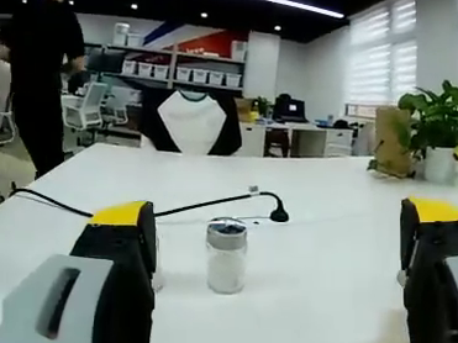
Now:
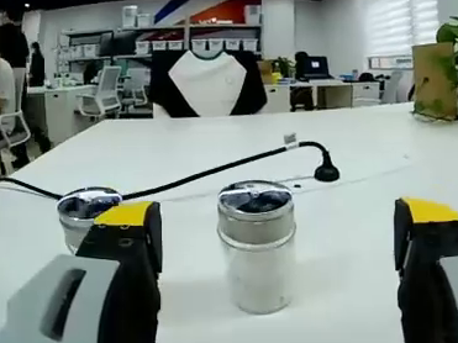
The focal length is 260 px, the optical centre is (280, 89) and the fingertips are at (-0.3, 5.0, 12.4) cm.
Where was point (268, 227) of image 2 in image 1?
[234, 241]
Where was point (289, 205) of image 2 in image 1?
[244, 232]
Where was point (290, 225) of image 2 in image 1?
[244, 243]
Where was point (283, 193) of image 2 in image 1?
[242, 226]
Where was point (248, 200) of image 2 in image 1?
[224, 228]
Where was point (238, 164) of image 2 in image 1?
[210, 204]
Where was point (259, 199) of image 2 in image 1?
[229, 227]
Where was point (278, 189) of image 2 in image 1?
[239, 223]
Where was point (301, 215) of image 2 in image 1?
[254, 242]
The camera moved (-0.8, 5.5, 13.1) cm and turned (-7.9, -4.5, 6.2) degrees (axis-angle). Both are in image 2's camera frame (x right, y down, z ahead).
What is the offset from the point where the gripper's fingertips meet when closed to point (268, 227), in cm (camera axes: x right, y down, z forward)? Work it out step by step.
Match in image 1: (234, 241)
Lens distortion: too large to triangulate
Depth by eye ~ 12.2 cm
Right of the camera ~ -0.6 cm
Down from the camera ~ 7.2 cm
Offset = (right, down, depth) - fingertips = (-0.6, 7.2, 12.2) - (-0.3, 5.0, 12.4) = (-0.3, 2.2, -0.2) cm
If I closed now, would that point be between the fingertips? no
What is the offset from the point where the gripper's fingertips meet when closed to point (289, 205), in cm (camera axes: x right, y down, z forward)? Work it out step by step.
Match in image 1: (244, 232)
Lens distortion: too large to triangulate
Depth by eye ~ 13.1 cm
Right of the camera ~ 0.5 cm
Down from the camera ~ 6.3 cm
Offset = (right, down, depth) - fingertips = (0.5, 6.3, 13.1) - (-0.3, 5.0, 12.4) = (0.8, 1.3, 0.7) cm
If I closed now, would that point be between the fingertips? maybe
